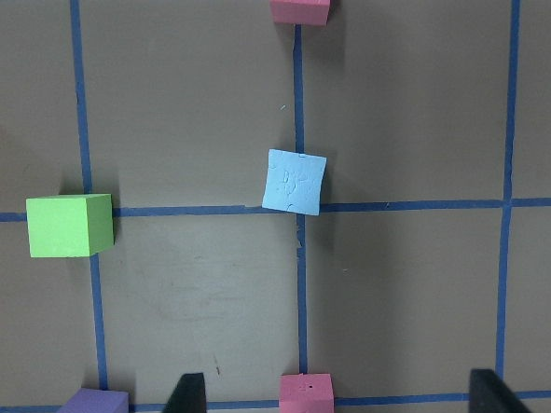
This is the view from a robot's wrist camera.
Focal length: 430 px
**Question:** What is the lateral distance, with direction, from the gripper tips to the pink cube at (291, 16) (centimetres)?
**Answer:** Left: 2.5 cm

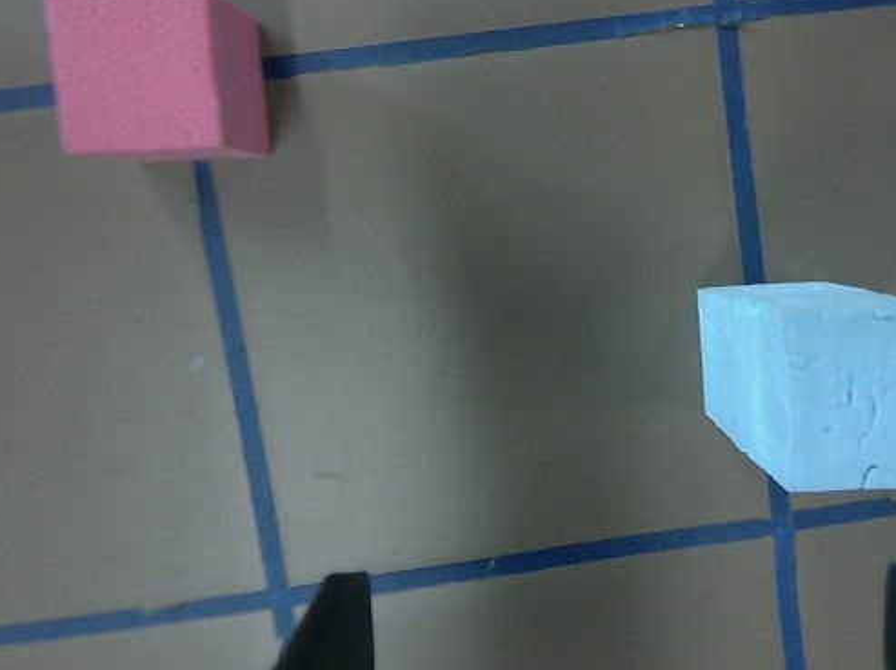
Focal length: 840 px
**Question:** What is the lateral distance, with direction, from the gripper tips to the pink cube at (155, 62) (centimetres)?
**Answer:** Left: 16.1 cm

